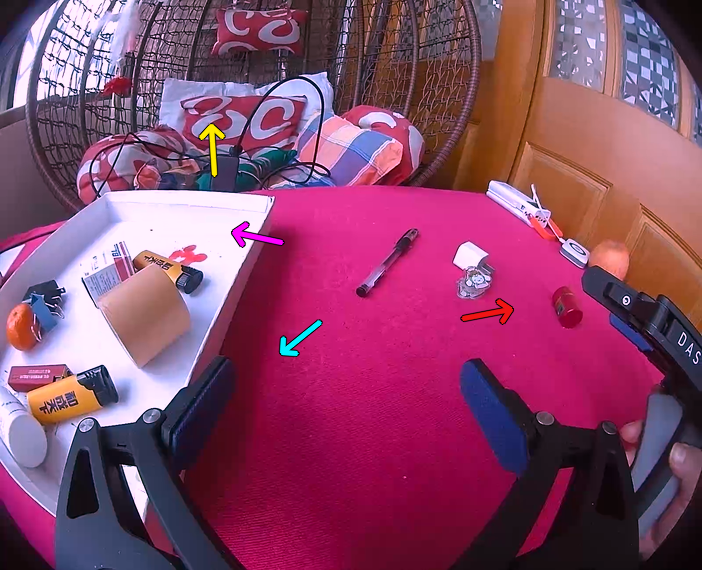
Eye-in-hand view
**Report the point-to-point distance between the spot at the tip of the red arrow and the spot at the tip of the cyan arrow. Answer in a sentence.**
distance from the spot at the tip of the red arrow to the spot at the tip of the cyan arrow is roughly 21.5 centimeters

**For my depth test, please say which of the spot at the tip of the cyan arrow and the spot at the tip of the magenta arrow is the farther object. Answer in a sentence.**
Between the spot at the tip of the cyan arrow and the spot at the tip of the magenta arrow, the more distant from the lens is the spot at the tip of the magenta arrow.

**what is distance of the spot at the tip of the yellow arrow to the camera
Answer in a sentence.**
The spot at the tip of the yellow arrow lies at roughly 56.2 centimeters from the camera.

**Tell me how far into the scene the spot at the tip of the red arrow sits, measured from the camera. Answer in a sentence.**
The spot at the tip of the red arrow is at a depth of 23.2 centimeters.

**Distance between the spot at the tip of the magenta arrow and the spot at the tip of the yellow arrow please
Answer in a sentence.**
From the spot at the tip of the magenta arrow to the spot at the tip of the yellow arrow it is 53.7 centimeters.

